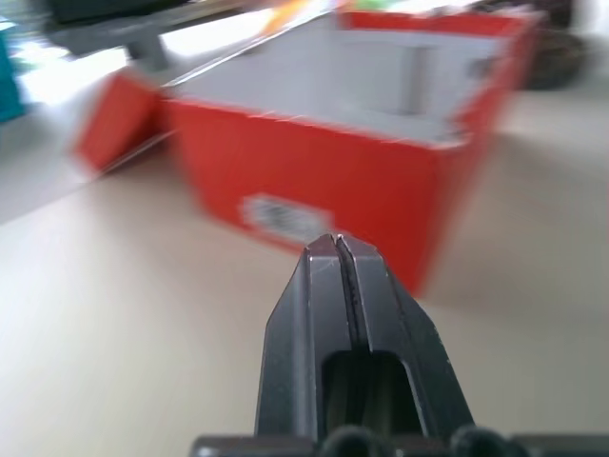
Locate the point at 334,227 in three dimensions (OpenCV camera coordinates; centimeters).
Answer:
(1.5, -0.1, 18.3)

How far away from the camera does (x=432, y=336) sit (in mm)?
63

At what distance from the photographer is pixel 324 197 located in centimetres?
17.5

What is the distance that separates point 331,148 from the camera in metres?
0.16

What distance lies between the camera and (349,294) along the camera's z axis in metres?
0.07

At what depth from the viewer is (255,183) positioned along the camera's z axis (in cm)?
19.8

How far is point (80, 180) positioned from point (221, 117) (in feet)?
0.55

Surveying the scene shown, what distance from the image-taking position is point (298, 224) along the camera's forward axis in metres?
0.20

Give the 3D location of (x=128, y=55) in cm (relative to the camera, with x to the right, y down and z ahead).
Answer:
(-21.4, -21.3, 45.3)

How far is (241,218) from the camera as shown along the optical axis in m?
0.22

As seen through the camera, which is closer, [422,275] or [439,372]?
[439,372]

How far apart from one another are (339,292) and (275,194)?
0.13 meters

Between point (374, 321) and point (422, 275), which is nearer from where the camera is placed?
point (374, 321)

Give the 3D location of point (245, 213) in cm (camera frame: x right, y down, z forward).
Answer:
(-3.4, -0.9, 21.7)

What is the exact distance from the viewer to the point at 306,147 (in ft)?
0.53

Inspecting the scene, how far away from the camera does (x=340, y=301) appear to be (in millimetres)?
67

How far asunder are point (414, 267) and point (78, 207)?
0.23 metres

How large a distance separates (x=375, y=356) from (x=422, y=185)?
0.10 meters
